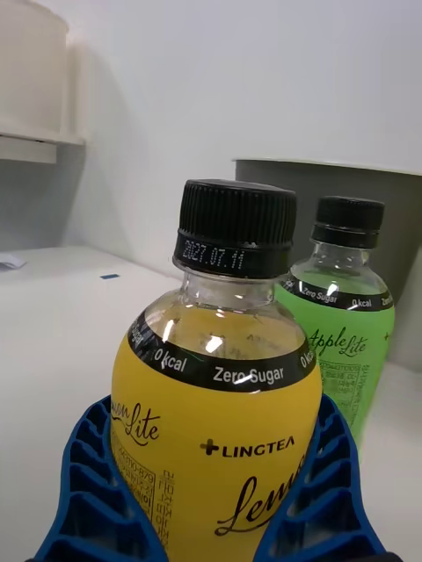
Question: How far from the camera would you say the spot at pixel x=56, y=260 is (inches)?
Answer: 28.8 in

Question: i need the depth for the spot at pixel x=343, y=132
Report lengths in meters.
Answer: 0.413 m

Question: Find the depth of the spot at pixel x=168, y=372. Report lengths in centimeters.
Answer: 9.1 cm

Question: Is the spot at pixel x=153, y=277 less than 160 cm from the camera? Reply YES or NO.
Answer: YES

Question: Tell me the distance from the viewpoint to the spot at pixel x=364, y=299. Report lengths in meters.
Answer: 0.153 m

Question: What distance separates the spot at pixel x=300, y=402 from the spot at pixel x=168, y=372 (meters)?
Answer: 0.038 m

